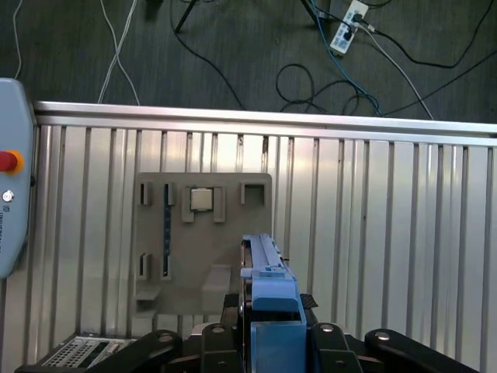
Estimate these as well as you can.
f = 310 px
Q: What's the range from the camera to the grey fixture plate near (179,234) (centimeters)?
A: 47.3 cm
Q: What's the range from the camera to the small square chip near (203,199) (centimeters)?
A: 46.6 cm
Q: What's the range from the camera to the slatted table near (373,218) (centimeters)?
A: 48.5 cm
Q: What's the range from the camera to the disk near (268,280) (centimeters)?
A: 13.3 cm
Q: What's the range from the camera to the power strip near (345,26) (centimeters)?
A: 131.3 cm
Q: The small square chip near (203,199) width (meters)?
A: 0.032 m
